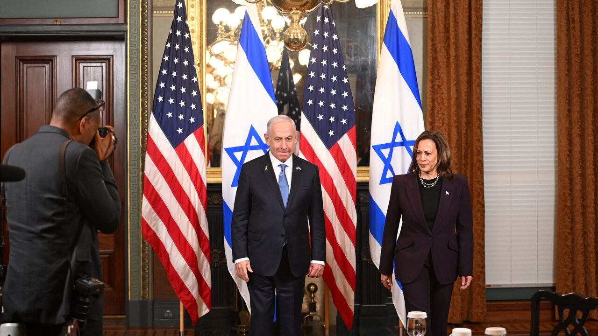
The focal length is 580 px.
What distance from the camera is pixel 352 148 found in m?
4.70

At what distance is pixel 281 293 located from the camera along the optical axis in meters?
3.73

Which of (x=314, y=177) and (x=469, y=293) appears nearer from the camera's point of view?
(x=314, y=177)

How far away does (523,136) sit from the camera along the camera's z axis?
215 inches

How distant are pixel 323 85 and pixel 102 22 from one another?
211 cm

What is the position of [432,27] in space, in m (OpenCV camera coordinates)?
(1.19, -1.25, 5.20)

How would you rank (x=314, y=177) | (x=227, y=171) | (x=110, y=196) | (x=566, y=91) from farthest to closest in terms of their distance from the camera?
(x=566, y=91)
(x=227, y=171)
(x=314, y=177)
(x=110, y=196)

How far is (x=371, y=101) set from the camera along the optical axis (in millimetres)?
5258

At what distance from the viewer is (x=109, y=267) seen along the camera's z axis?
5375 mm

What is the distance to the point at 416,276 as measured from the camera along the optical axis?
3.39 meters

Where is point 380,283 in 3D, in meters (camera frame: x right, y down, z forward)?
(0.72, 1.04, 5.19)

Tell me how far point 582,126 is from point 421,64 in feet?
5.29

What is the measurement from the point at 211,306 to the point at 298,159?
192 centimetres

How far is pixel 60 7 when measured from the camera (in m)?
5.19

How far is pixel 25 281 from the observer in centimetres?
229

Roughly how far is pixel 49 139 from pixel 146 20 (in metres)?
3.11

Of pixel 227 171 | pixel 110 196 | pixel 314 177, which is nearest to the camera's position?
pixel 110 196

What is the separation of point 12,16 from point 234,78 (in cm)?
220

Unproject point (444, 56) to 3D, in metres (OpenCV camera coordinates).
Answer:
(1.31, -1.00, 5.20)

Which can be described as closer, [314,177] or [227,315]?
[314,177]

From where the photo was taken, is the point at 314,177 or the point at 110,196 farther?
the point at 314,177

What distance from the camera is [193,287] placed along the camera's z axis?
457 centimetres
